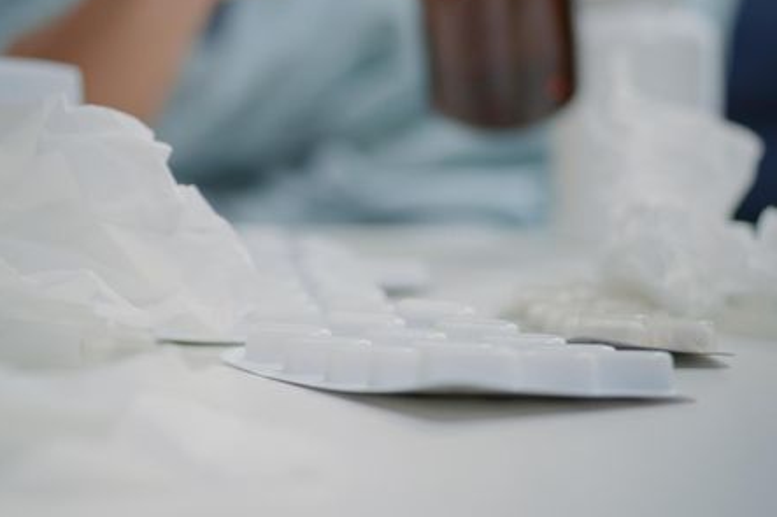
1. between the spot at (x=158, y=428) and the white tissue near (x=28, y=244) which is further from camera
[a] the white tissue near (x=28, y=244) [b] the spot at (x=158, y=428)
[a] the white tissue near (x=28, y=244)
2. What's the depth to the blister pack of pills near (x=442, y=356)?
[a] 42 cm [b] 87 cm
[a] 42 cm
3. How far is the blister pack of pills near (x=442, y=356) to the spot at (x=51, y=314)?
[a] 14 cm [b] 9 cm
[b] 9 cm
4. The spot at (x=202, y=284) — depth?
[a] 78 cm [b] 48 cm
[b] 48 cm
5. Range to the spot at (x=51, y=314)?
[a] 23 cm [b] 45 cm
[b] 45 cm
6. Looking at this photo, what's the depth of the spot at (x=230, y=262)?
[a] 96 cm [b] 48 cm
[b] 48 cm
